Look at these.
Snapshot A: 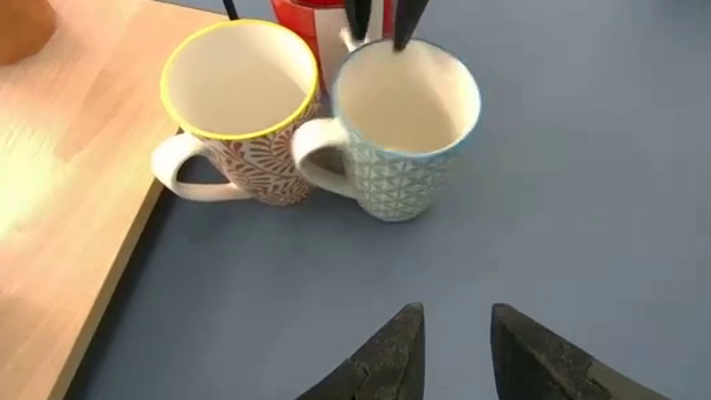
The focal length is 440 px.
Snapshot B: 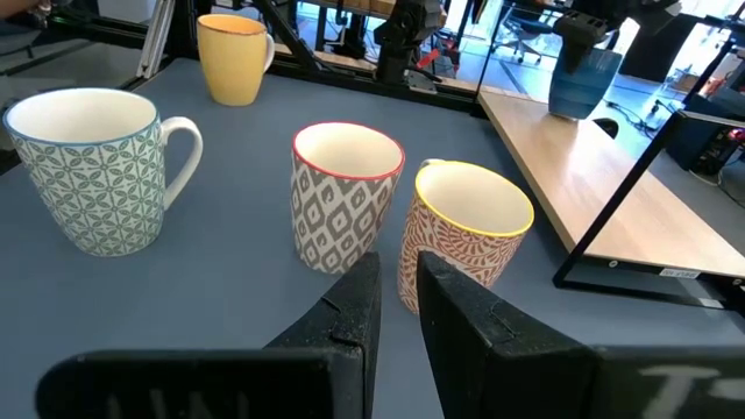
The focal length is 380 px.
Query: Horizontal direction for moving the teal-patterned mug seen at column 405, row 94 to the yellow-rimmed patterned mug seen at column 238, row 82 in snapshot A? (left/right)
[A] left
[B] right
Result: A
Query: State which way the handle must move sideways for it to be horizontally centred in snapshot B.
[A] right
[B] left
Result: A
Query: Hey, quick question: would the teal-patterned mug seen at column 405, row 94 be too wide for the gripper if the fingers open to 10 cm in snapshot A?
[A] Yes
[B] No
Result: B
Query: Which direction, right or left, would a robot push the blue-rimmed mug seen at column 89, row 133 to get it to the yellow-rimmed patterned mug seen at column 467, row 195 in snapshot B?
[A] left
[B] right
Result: B
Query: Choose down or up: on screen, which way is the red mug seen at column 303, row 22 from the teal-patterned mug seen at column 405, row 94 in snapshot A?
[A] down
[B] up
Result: B
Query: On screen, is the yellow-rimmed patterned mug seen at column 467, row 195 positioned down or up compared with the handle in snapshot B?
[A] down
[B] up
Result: A
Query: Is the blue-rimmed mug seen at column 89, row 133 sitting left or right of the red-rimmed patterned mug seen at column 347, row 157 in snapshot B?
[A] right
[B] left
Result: B
